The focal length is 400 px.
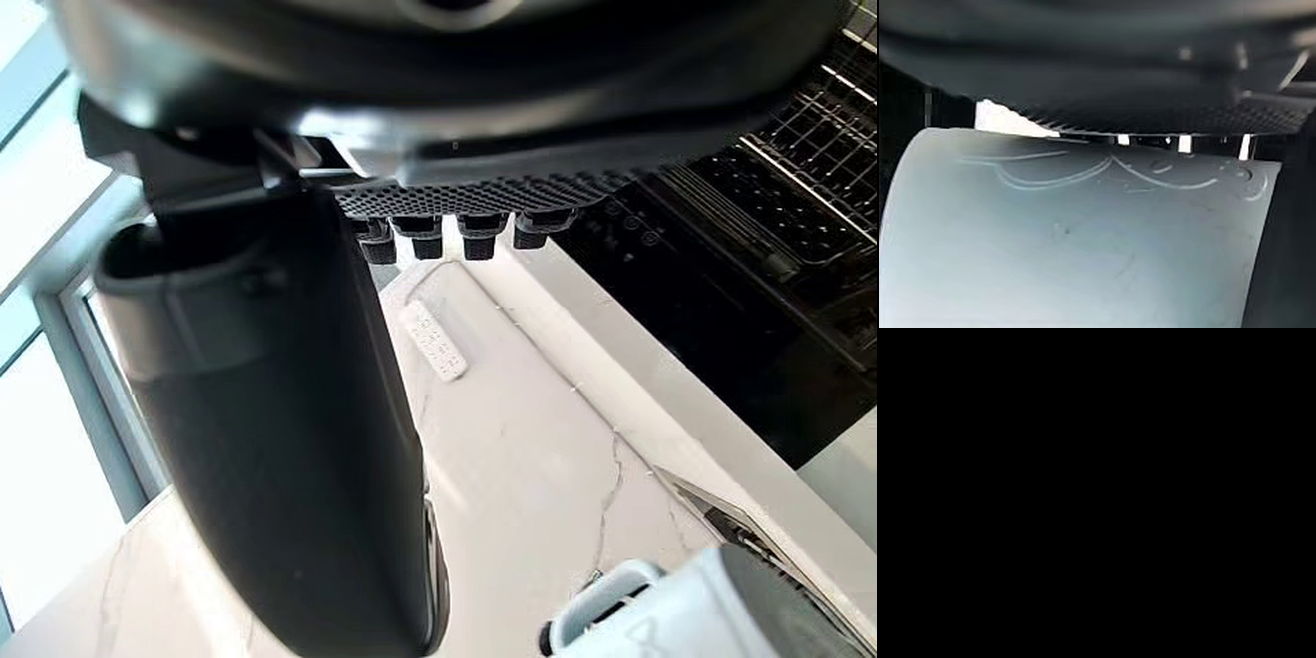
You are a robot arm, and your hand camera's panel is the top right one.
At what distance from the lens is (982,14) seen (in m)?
0.05

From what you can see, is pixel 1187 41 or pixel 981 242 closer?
pixel 1187 41

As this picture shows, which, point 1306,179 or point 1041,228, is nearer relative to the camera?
point 1306,179

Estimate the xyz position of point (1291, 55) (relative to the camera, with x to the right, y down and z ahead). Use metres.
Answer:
(0.023, -0.013, 0.048)

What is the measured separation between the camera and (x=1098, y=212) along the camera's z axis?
0.08 m

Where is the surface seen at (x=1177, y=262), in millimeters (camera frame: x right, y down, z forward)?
(15, 18, 72)

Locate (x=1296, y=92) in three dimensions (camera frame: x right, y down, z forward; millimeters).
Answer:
(27, -10, 54)

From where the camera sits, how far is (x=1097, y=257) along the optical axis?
74 millimetres

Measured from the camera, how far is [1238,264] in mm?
71

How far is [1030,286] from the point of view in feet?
0.24

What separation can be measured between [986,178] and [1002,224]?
0.01 metres

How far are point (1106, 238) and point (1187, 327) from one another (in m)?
0.02

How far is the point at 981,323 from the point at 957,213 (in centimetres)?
2.1

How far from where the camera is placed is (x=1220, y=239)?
73 millimetres

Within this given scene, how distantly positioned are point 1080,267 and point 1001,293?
0.58 inches

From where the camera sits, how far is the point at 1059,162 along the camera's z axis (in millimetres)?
87

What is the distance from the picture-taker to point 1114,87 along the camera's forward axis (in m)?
0.06

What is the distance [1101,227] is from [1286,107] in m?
0.04

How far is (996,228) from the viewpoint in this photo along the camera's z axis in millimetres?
79

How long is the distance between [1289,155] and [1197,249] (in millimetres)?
25
